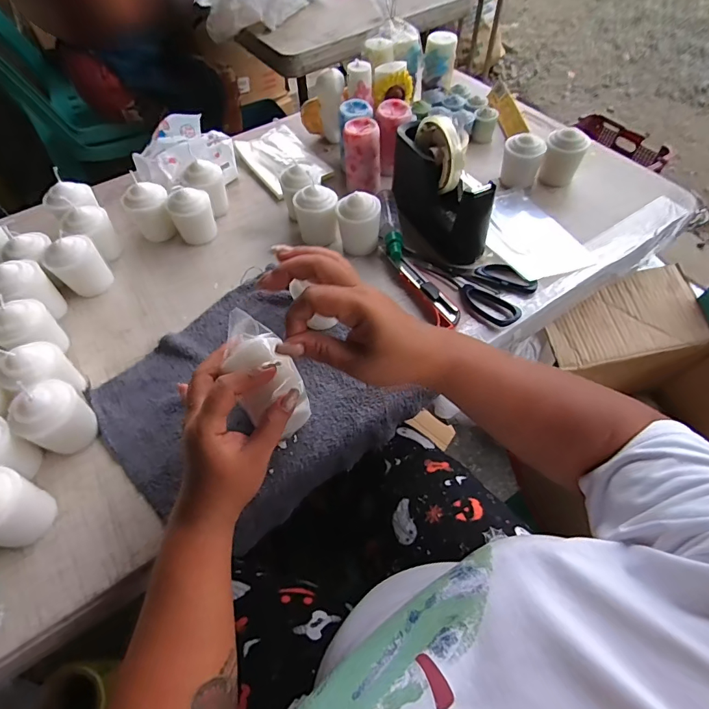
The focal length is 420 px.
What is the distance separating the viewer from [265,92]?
181.0cm

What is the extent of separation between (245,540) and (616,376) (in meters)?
0.660

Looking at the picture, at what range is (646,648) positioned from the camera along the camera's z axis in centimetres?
19.3

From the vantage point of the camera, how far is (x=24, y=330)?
17.25 inches

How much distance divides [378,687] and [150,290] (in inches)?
19.60

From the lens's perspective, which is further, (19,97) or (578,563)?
(19,97)

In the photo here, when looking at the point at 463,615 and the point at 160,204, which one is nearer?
the point at 463,615

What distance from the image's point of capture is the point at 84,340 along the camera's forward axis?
1.635 ft

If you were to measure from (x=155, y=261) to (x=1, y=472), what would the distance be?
324mm

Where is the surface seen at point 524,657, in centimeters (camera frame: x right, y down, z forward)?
(8.9, 15.7, 21.7)

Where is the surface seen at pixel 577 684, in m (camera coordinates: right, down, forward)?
(0.104, 0.154, 0.194)

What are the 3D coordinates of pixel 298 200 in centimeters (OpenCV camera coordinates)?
(-7.3, -20.0, 54.0)

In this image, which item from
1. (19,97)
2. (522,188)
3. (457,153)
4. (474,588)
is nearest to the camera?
(474,588)

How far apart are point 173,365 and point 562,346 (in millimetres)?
516

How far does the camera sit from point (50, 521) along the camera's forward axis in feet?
1.212

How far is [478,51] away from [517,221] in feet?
6.697

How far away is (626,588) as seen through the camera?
0.224 metres

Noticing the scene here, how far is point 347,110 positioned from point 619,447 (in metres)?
0.559

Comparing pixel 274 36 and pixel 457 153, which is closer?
pixel 457 153

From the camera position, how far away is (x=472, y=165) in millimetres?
729

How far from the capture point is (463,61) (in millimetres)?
2170

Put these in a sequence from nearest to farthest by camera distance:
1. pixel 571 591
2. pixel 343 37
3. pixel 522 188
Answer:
pixel 571 591 → pixel 522 188 → pixel 343 37

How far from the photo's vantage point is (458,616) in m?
0.253
